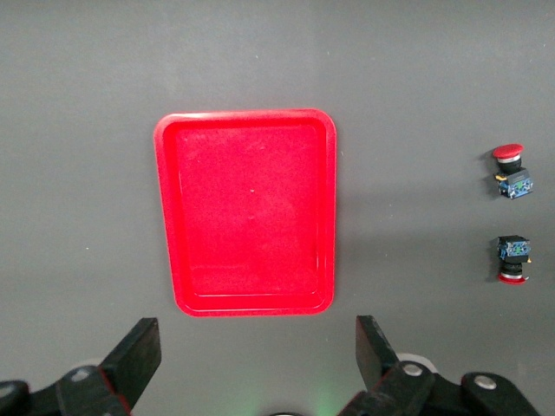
I'm about to grab the red tray. How wide is it? In cm, please.
=> 26.6
Report the depth value at the red-capped button at (507, 151). In cm, please.
=> 50.0
Depth estimate for the red tray, please. In cm, please.
=> 53.0
